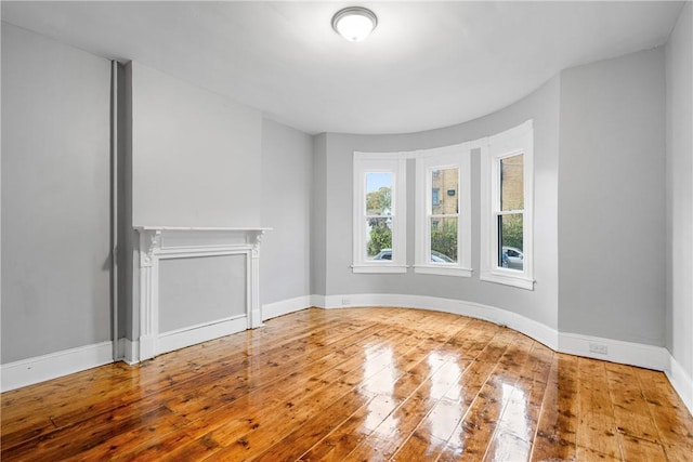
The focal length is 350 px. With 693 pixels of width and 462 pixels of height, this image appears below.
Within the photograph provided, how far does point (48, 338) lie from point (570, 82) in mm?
5333

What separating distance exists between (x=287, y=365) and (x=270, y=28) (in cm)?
290

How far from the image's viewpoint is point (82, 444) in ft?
6.64

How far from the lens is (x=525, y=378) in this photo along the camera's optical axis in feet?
9.57

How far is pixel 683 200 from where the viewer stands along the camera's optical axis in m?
2.61

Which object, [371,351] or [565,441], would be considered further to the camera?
[371,351]

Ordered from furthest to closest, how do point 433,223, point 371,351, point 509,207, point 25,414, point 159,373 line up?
1. point 433,223
2. point 509,207
3. point 371,351
4. point 159,373
5. point 25,414

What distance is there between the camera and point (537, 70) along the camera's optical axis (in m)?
3.51

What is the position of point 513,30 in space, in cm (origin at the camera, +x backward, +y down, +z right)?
(-281, -162, 135)

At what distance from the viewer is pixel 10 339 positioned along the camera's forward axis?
2727 mm

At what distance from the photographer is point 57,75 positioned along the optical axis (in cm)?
300

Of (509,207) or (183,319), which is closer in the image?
(183,319)

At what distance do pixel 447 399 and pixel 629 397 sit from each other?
53.9 inches

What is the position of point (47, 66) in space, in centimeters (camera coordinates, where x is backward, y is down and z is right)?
(-293, -139, -253)

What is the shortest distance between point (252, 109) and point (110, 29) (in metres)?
1.83

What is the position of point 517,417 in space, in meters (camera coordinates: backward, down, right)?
(-2.29, 1.23, 1.12)

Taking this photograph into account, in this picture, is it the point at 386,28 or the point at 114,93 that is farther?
the point at 114,93

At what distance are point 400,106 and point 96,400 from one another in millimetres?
4265

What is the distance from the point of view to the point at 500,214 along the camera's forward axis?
4.73m

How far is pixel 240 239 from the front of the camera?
4328 millimetres

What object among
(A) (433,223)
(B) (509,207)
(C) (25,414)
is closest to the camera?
(C) (25,414)

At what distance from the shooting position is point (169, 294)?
11.7 feet

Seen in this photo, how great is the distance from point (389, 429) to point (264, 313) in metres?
3.07
